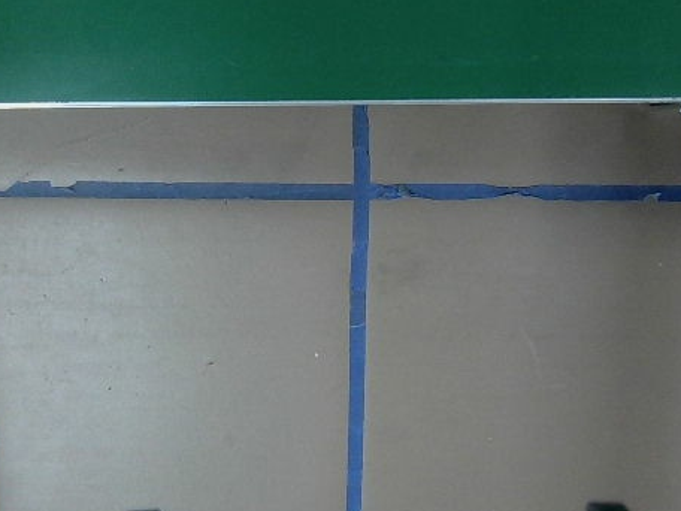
The estimated depth of the point at 148,251 from the camera is 16.8 inches.
The z-distance from the camera to the point at 478,335 is 17.4 inches.
When the point at 111,426 and the point at 271,6 are compared by distance to the camera, the closer is the point at 271,6.
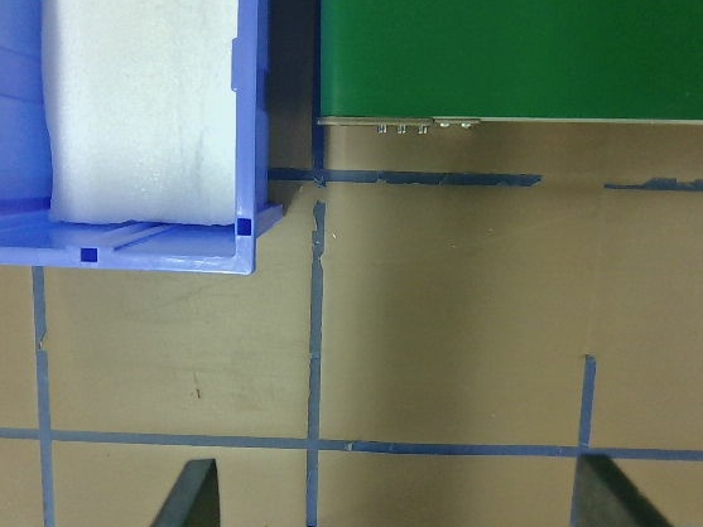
The estimated depth of the point at 189,288 from the camera is 19.8 inches.
The z-distance from the camera to the point at 284,364 is 20.2 inches.
When the point at 434,357 and the point at 608,521 are compared by distance to the camera, the closer is the point at 608,521.
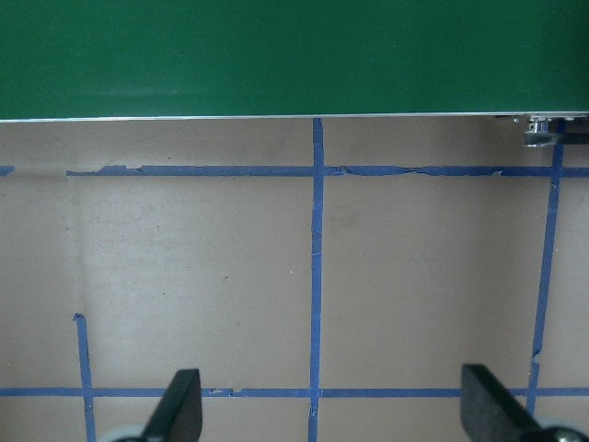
The estimated depth of the point at 267,208 from the camera is 16.9 inches.
The z-distance from the camera to the point at 331,38 is 13.3 inches.
When the point at 199,285 and the point at 193,92 are compared by distance to the camera, the closer is the point at 193,92.
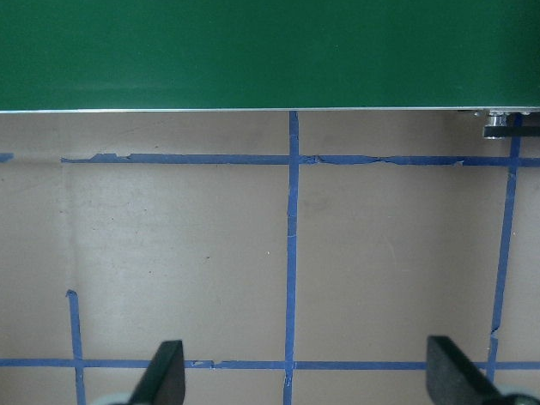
The estimated depth of the point at 396,17 from the camera is 13.4 inches.
The z-distance from the camera to the point at 386,177 is 16.9 inches.
When the point at 97,272 and the point at 487,63 are compared by distance to the camera, the closer is the point at 487,63.
